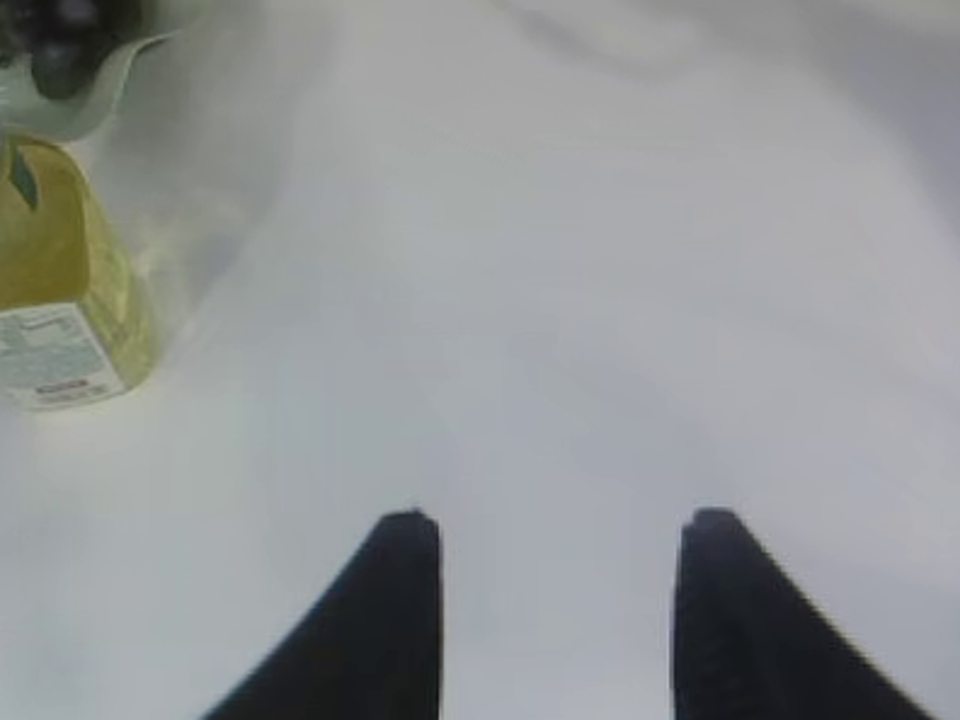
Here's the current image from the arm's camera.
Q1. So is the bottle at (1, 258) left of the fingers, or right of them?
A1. left

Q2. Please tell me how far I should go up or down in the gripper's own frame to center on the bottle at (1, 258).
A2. down 5.0 cm

